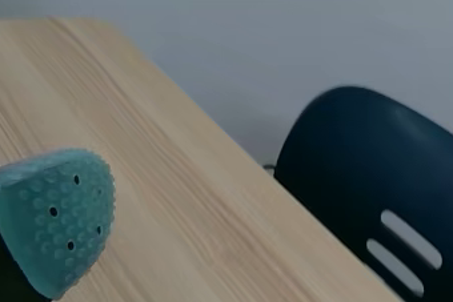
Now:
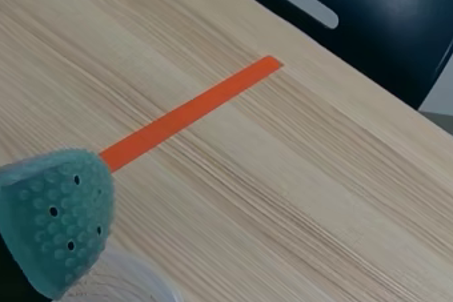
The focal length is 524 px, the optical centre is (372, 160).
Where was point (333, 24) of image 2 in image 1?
[437, 263]
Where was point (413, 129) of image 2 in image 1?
out of view
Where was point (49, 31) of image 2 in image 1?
[140, 294]
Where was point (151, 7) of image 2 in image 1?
[244, 264]
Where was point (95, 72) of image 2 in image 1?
out of view
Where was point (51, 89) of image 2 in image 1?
out of view
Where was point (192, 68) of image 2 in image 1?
out of view
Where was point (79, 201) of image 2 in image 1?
on the gripper
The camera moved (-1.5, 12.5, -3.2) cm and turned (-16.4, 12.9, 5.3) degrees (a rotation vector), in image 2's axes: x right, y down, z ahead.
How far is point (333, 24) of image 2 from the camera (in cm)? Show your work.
Same point in image 1: (437, 263)
Lens distortion: small
With the camera's turn undone = (437, 263) rotated by (16.4, -12.9, -5.3) degrees = (320, 110)
Disparity in y = 110 - 24 = 86 px
Pixels from centre = 110 - 160 = -50 px
Depth = (focal length * move down - pixels from centre * move ahead) / disparity = (524 * 12.5 - (-50) * (-3.2)) / 86 = (6550 - 160) / 86 = 6390 / 86 = 74.3 cm
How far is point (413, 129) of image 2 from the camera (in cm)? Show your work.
Same point in image 1: out of view, so can't triangulate
Depth ≈ 53.0 cm
